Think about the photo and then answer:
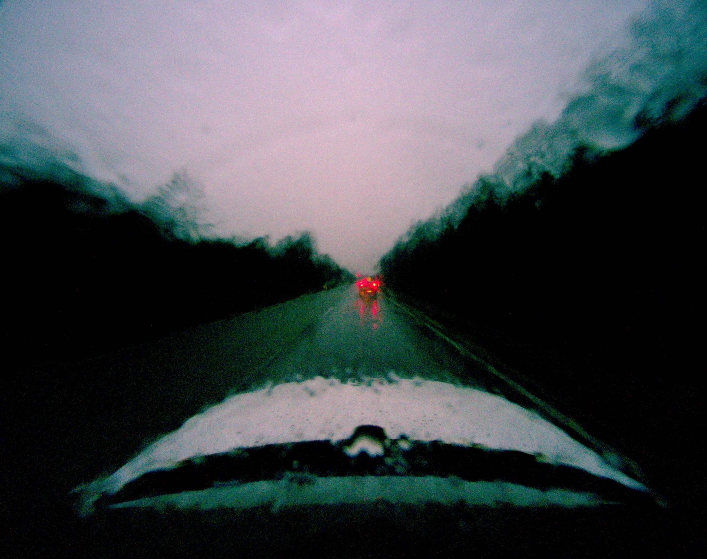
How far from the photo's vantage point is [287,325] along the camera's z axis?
9.14 meters

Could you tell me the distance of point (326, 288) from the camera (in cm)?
4689

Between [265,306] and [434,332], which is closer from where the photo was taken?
[434,332]

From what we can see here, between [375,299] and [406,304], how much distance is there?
6944mm

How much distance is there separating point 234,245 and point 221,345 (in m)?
17.2

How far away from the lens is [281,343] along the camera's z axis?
21.7 feet

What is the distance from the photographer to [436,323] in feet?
30.5

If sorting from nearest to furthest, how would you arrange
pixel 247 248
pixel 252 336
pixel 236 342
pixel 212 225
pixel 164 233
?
pixel 236 342 < pixel 252 336 < pixel 164 233 < pixel 212 225 < pixel 247 248

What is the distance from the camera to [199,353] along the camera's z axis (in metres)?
5.75

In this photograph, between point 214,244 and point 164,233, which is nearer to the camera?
point 164,233

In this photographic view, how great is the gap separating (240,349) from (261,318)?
468 centimetres

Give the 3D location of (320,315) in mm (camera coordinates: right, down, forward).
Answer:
(-1656, 1597, 11468)

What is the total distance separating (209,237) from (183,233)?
4.94 m

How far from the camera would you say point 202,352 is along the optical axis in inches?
230

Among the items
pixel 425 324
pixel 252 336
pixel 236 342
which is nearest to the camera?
pixel 236 342

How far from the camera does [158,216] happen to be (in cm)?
1344

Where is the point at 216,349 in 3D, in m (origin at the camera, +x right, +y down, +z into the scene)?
(-3.23, 1.61, 6.02)

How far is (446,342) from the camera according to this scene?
654cm

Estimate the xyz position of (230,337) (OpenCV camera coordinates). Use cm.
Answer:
(-346, 159, 718)

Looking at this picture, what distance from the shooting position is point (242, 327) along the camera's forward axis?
889 centimetres

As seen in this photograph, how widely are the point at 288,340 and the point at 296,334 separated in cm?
76

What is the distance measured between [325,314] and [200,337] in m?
5.30

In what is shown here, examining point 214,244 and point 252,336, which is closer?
point 252,336
